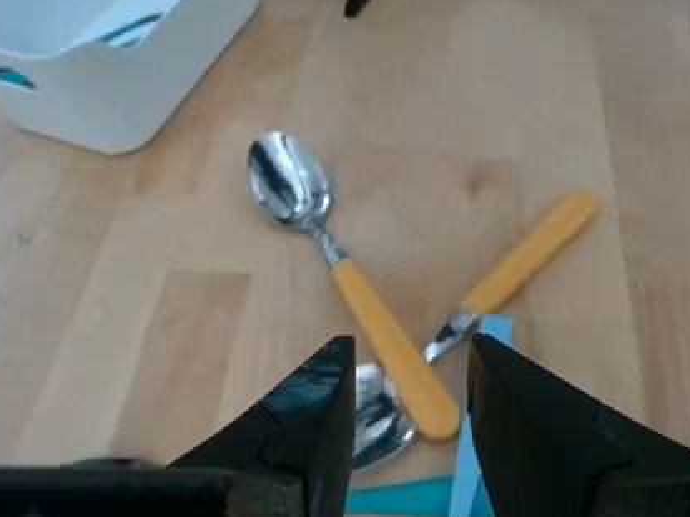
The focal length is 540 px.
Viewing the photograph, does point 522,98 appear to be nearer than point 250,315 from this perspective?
No

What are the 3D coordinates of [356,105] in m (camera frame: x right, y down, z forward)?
(0.008, -0.096, 0.341)

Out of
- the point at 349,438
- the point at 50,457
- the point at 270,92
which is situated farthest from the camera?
the point at 270,92

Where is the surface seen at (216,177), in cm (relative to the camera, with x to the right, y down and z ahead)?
(-7.6, -4.9, 32.6)

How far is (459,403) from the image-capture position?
0.758 ft

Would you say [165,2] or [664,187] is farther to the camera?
[165,2]

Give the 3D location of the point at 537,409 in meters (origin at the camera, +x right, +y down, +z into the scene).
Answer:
(0.026, 0.020, 0.072)

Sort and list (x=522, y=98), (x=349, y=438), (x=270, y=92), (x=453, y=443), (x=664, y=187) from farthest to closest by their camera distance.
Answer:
(x=270, y=92) → (x=522, y=98) → (x=664, y=187) → (x=453, y=443) → (x=349, y=438)

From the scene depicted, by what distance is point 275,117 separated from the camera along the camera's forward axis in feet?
1.136

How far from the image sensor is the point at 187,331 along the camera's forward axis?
0.891 ft

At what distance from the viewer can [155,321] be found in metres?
0.277

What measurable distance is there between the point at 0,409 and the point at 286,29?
0.989ft

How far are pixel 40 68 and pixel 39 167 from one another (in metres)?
0.086

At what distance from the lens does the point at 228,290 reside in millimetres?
281

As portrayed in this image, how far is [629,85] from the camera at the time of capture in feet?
1.039

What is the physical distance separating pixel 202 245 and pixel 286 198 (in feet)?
0.180

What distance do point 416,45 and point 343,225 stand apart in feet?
0.498

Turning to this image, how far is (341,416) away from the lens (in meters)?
0.083

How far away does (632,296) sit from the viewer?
0.805ft

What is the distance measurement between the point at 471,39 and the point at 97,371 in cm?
30.4

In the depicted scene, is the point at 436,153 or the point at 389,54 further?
the point at 389,54

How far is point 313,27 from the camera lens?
0.391 meters

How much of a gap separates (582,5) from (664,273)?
0.211m
